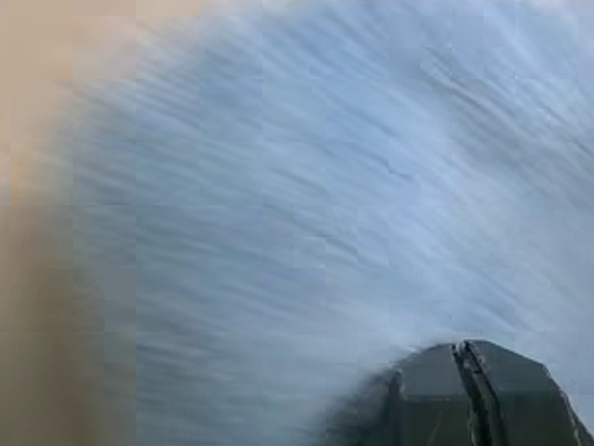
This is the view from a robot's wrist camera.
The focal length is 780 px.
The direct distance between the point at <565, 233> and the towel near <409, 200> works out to 2.7 centimetres.
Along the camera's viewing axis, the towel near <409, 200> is 10.7 centimetres out.
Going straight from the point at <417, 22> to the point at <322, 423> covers 6.4 centimetres.
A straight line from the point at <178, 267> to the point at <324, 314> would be 1.8 centimetres long.
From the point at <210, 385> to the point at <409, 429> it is 2.5 centimetres.
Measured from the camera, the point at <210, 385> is 8.7 centimetres away.
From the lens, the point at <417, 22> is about 11.9 centimetres away.
